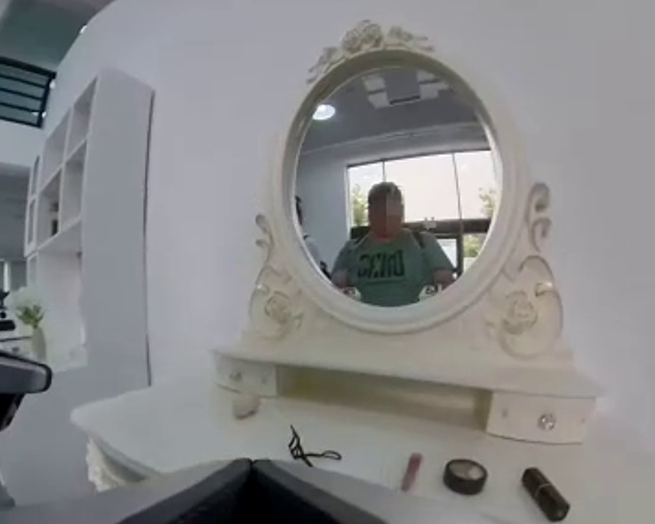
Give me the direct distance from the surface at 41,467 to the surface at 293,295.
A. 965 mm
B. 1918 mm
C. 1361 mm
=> A
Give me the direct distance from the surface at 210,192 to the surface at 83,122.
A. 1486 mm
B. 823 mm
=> B
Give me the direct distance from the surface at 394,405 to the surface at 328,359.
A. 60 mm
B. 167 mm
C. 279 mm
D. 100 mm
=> B
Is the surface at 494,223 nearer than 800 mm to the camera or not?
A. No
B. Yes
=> B
